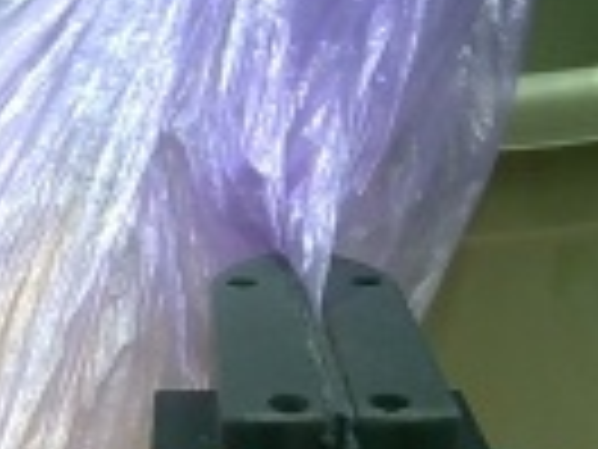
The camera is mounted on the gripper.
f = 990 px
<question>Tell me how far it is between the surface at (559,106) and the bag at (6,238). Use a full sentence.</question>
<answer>The direct distance between the surface at (559,106) and the bag at (6,238) works out to 0.08 m.</answer>
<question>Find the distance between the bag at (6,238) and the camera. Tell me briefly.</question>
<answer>The scene depth at the bag at (6,238) is 0.15 m.</answer>
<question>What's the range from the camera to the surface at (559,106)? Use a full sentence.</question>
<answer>The photo places the surface at (559,106) at a depth of 0.15 m.</answer>
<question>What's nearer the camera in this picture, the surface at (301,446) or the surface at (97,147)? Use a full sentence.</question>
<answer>Of the surface at (301,446) and the surface at (97,147), the one in front from the camera's view is the surface at (301,446).</answer>
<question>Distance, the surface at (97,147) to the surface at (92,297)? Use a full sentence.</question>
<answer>The vector from the surface at (97,147) to the surface at (92,297) has a length of 0.03 m.</answer>
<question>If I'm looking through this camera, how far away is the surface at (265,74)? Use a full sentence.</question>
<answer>Measured from the camera, the surface at (265,74) is 0.16 m away.</answer>
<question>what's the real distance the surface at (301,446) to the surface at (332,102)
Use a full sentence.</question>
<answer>Between the surface at (301,446) and the surface at (332,102), the distance is 0.08 m.</answer>
